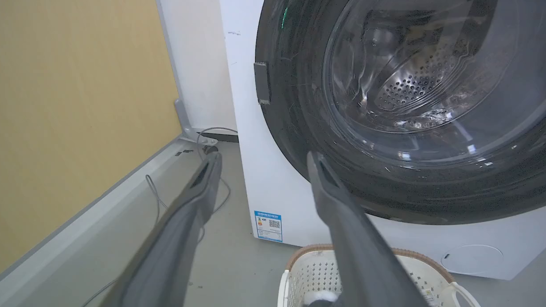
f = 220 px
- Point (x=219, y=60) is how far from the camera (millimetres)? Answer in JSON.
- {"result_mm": 872}
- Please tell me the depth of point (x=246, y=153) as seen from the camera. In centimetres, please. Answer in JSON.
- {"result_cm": 44.3}
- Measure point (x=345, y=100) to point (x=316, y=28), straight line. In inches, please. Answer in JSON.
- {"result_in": 5.1}
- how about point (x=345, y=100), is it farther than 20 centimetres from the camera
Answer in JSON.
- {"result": true}
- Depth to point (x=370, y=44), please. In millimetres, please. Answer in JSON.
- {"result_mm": 317}
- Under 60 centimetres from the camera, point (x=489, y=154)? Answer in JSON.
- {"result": true}
